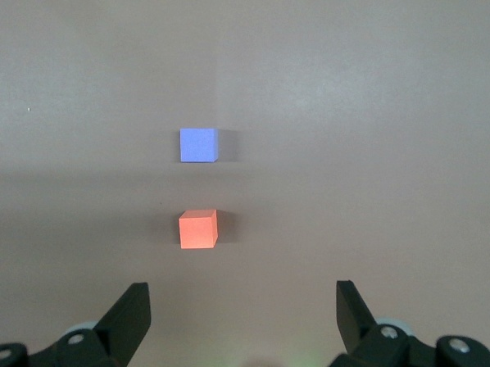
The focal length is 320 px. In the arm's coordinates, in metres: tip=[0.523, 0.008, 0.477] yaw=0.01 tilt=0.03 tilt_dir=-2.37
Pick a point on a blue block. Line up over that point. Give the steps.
Blue block: pixel (199, 142)
Going straight down, the gripper lands at: (261, 168)
Gap right in the image ≈ -0.110 m
Gap up in the image ≈ 0.058 m
Image right, in the arm's axes = (cos(yaw), sin(yaw)) = (cos(0.01), sin(0.01)) = (1.000, 0.010)
Image up, in the arm's axes = (-sin(yaw), cos(yaw)) = (-0.010, 1.000)
Move = gap right × image right + gap up × image up = -0.110 × (1.000, 0.010) + 0.058 × (-0.010, 1.000) = (-0.111, 0.057) m
Goal = tip + move = (0.523, 0.008) + (-0.111, 0.057) = (0.412, 0.065) m
Length of the move = √((-0.111)² + 0.057²) = 0.125 m
Lined up already (within 0.02 m)? 0.125 ≥ 0.02, so no
